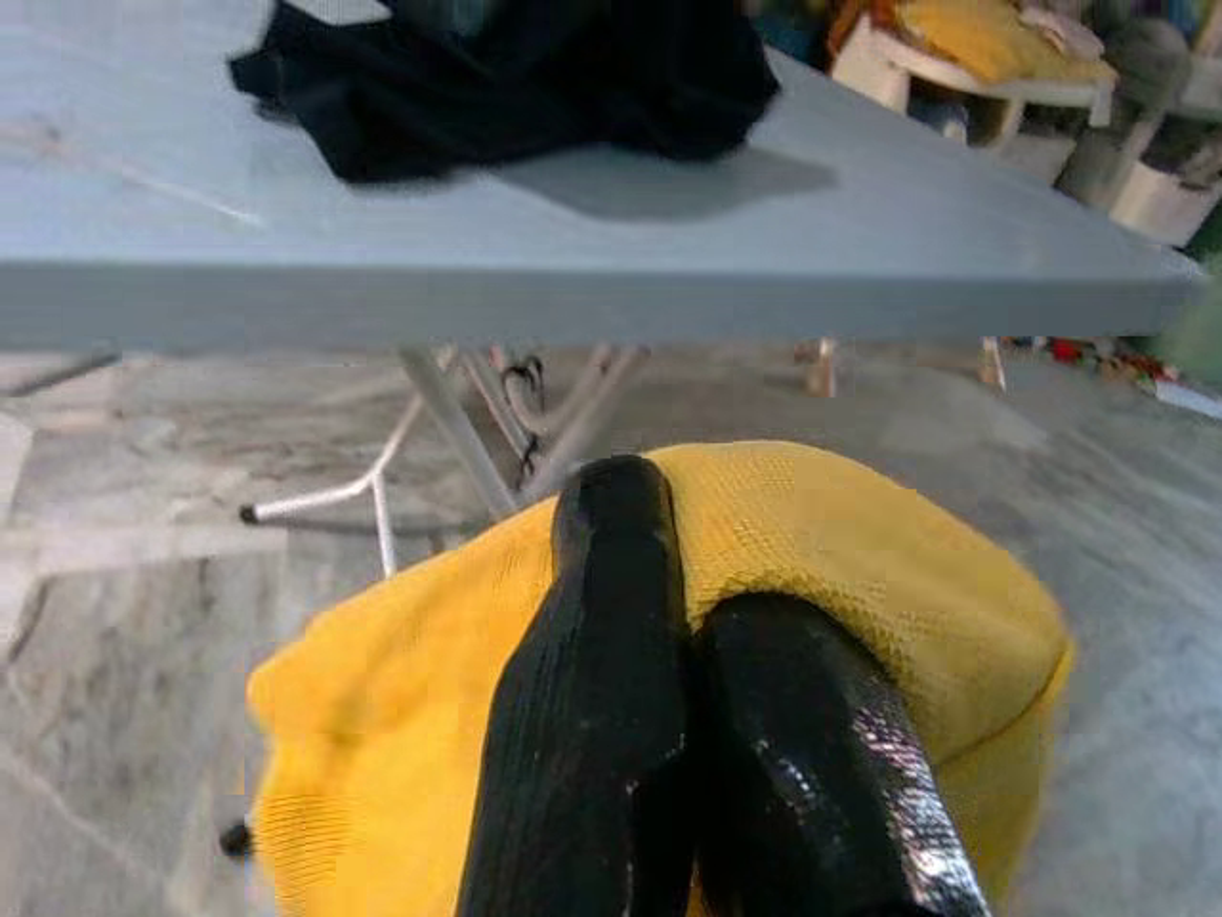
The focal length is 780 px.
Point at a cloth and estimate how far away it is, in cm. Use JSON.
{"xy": [669, 77], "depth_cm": 42.9}
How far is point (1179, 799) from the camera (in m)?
1.058
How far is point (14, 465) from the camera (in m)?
1.188
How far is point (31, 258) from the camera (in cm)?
26.8
